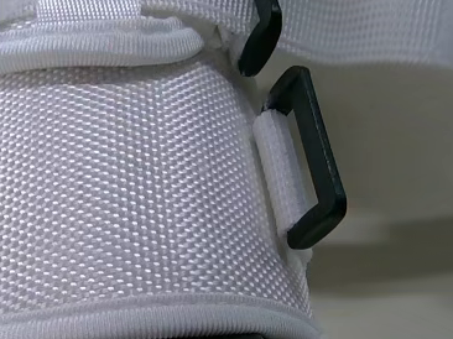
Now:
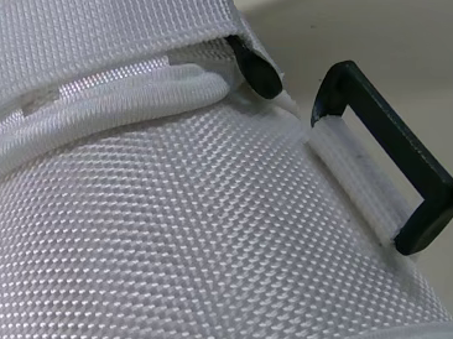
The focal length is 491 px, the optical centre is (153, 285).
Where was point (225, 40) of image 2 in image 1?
moved
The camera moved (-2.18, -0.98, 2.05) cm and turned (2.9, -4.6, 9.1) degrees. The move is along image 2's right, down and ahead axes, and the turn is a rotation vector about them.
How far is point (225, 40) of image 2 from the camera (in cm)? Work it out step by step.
Same point in image 1: it moved, so can't triangulate
Estimated depth ≈ 8.7 cm
